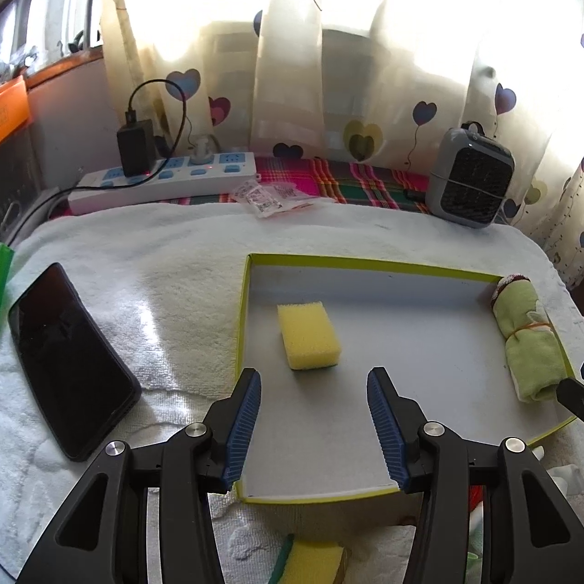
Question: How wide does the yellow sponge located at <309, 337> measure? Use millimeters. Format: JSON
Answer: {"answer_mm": 29}

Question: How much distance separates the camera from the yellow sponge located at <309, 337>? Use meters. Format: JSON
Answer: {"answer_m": 0.155}

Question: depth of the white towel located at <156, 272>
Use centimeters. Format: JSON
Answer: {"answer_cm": 20.0}

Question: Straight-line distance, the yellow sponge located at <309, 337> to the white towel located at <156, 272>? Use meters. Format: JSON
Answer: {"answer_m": 0.136}

